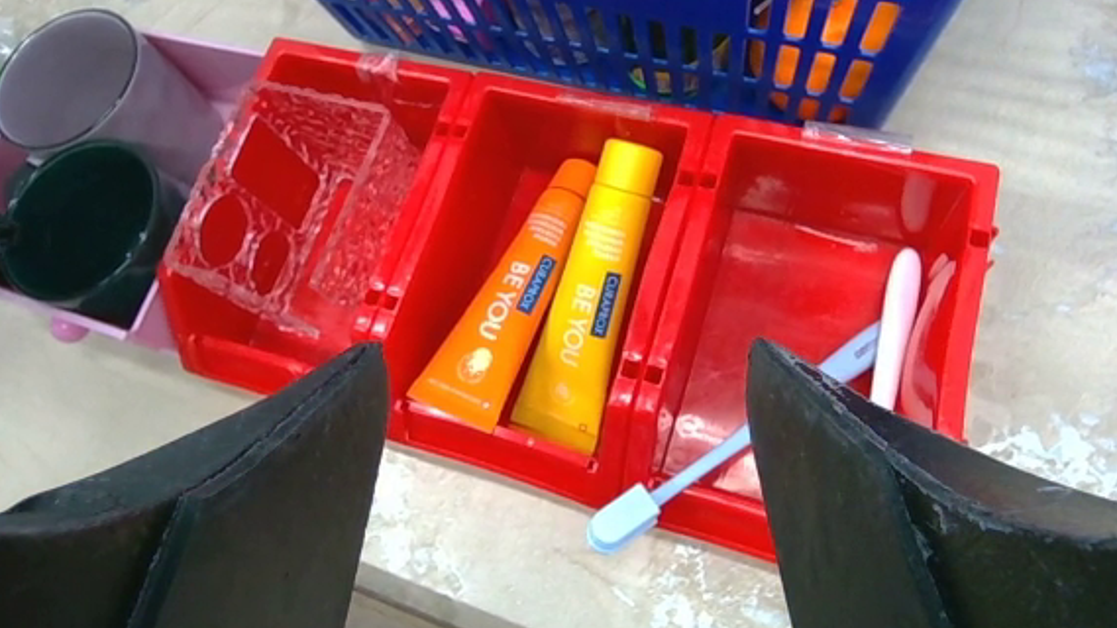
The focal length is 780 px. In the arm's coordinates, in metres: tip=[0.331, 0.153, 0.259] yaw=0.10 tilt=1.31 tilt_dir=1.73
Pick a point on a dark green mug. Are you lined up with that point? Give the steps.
Dark green mug: pixel (95, 212)
Where the gripper would land, going straight down: (656, 493)
Offset right in the image ≈ -0.295 m
Offset up in the image ≈ 0.149 m
Image right, in the arm's axes = (cos(yaw), sin(yaw)) = (cos(0.10), sin(0.10)) = (0.995, 0.100)
Image up, in the arm's axes = (-sin(yaw), cos(yaw)) = (-0.100, 0.995)
Move = offset right × image right + offset up × image up = -0.295 × (0.995, 0.100) + 0.149 × (-0.100, 0.995) = (-0.308, 0.119) m
New position = tip + move = (0.331, 0.153) + (-0.308, 0.119) = (0.023, 0.272) m
Length of the move = √((-0.308)² + 0.119²) = 0.330 m
Lined up (within 0.02 m)? 0.330 ≥ 0.02, so no
